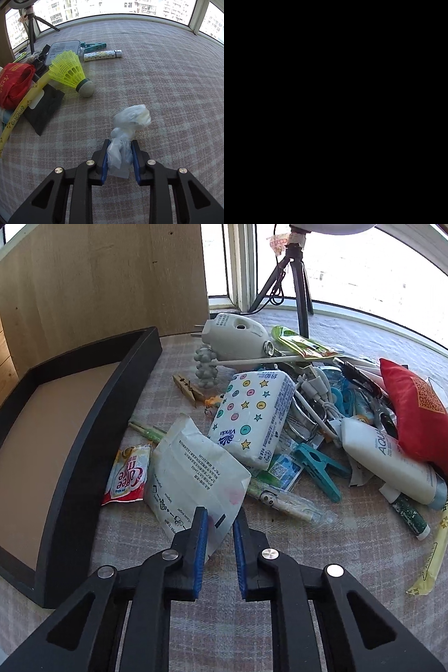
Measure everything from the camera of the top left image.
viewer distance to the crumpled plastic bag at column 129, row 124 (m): 0.106
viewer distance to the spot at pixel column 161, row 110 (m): 0.145
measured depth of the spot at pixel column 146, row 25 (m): 0.314
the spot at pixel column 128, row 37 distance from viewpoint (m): 0.252
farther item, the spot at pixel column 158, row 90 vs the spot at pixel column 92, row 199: spot at pixel column 158, row 90
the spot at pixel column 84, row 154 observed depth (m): 0.125
